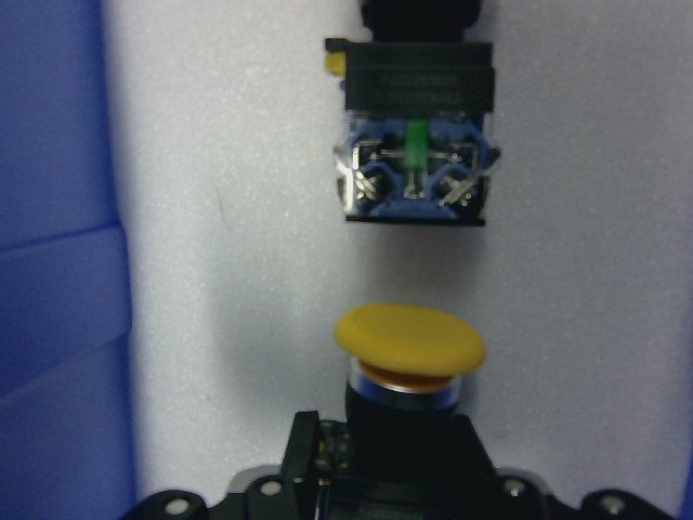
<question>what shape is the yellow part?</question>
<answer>It's a round, slightly domed mushroom-style cap.</answer>
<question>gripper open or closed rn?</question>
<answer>closed, gripping something</answer>
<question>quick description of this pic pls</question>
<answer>A black gripper holds a push button with a yellow cap over a pale surface with blue sides, with a black and blue electrical part with metal screw terminals lying further up.</answer>
<question>Is it the yellow button located at (409, 345) or point (231, 437) that's closer to the camera?</question>
<answer>yellow button located at (409, 345)</answer>
